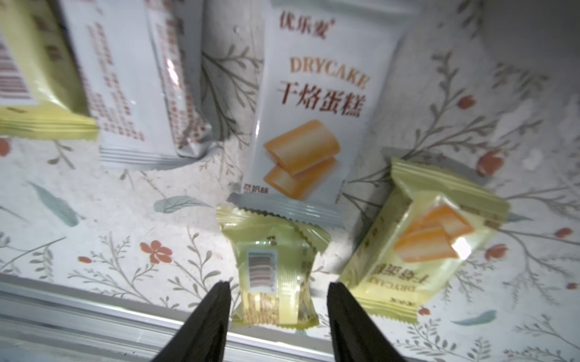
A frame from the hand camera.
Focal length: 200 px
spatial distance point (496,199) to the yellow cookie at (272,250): 10.0 cm
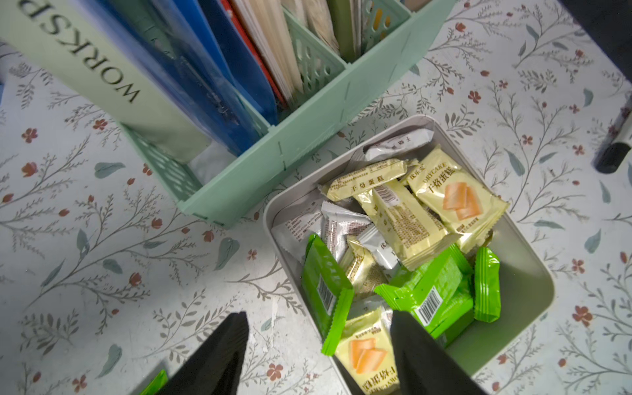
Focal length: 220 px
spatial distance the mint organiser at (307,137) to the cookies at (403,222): 11.3 cm
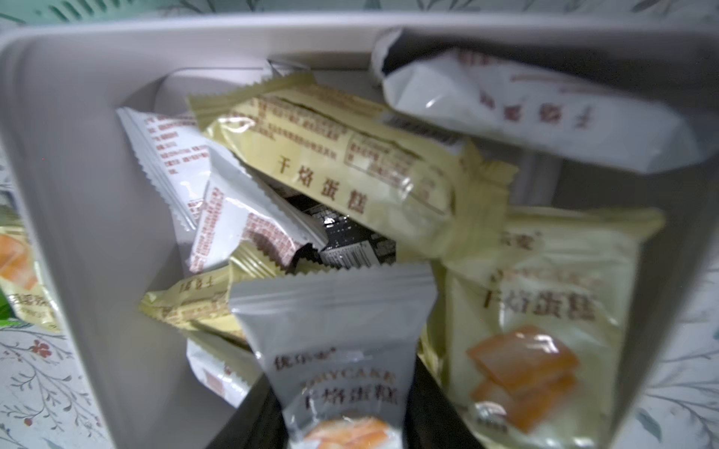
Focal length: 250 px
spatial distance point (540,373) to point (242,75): 14.8 cm
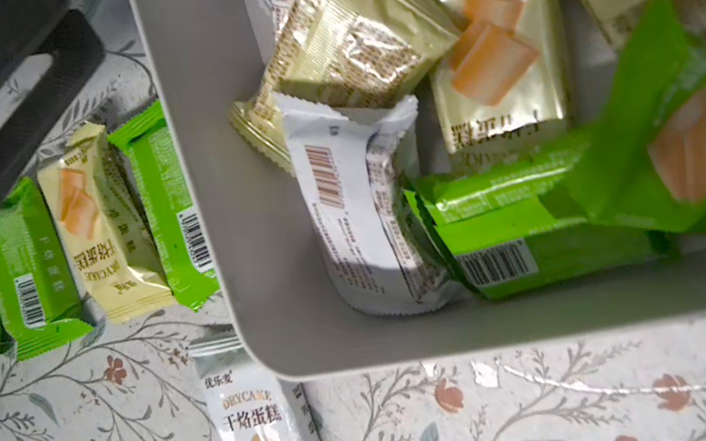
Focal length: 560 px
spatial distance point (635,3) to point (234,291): 14.7 cm
